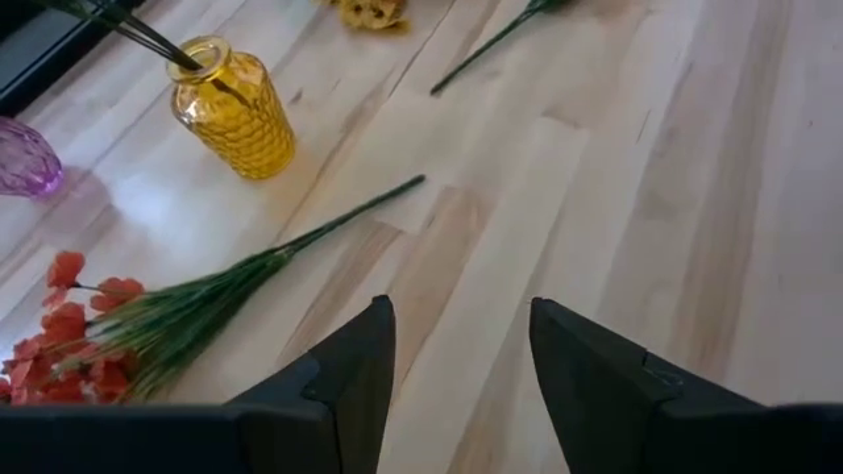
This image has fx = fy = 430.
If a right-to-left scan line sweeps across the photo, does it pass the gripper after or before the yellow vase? before
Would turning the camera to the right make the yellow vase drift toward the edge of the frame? yes
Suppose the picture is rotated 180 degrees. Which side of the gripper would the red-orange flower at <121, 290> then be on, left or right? right
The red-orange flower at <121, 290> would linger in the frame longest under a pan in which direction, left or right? left
